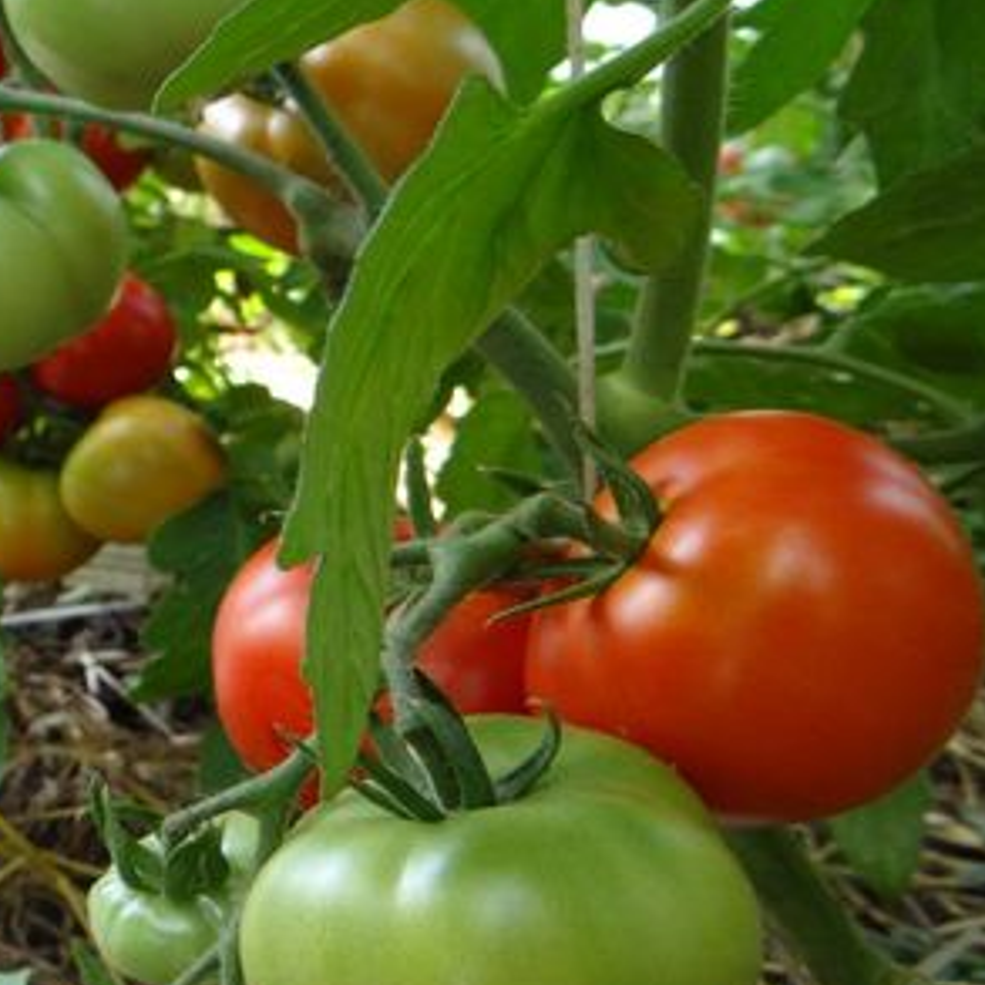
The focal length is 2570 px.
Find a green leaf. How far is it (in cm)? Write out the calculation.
Location: (408, 358)
Endpoints: (327, 774), (502, 102)
Size in pixels = √((502 − 327)² + (774 − 102)²) = 694 px
Real size ≈ 11.4 cm
Depth = focal length × real size ÷ size in pixels = 2570 × 11.4 ÷ 694 = 42.2 cm
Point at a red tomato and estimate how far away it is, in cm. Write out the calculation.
Location: (778, 620)
Endpoints: (539, 700), (969, 549)
Size in pixels = √((969 − 539)² + (700 − 549)²) = 456 px
Real size ≈ 8.6 cm
Depth = focal length × real size ÷ size in pixels = 2570 × 8.6 ÷ 456 = 48.5 cm
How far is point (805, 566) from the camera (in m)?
0.480
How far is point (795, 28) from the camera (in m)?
0.601
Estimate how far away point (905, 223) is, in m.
0.555
